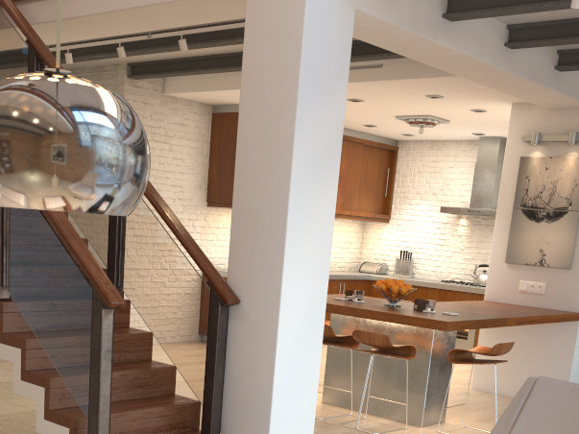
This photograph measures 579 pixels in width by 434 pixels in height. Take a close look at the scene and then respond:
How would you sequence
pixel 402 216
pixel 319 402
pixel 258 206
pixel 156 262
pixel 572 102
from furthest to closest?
pixel 402 216 → pixel 572 102 → pixel 319 402 → pixel 156 262 → pixel 258 206

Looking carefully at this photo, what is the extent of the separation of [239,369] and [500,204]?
440 cm

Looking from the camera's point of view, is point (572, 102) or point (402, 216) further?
point (402, 216)

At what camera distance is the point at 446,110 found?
9.53 metres

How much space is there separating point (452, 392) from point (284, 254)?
4.12 meters

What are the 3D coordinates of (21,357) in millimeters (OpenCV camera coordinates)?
(-1598, 813, 4889)

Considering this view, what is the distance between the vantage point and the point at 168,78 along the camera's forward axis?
9.83 m

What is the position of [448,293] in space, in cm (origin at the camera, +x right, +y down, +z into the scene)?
(212, 101, 1132)

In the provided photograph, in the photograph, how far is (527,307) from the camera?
8160 mm

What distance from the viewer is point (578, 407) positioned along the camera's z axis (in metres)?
3.14

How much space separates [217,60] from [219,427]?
14.7 feet

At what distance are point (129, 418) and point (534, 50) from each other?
171 inches

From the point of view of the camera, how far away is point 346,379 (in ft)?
23.4

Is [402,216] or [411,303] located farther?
[402,216]

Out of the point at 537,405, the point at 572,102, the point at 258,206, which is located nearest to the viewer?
the point at 537,405

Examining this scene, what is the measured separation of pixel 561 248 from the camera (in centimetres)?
820

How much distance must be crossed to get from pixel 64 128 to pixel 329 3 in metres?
3.95

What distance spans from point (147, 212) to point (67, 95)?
4.32 metres

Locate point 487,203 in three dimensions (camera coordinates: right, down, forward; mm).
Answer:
(2567, -147, 11417)

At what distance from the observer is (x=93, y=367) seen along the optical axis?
4459mm

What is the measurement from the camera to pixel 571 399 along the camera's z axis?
318cm

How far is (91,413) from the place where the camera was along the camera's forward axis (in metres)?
4.46

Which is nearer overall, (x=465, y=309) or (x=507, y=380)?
(x=465, y=309)
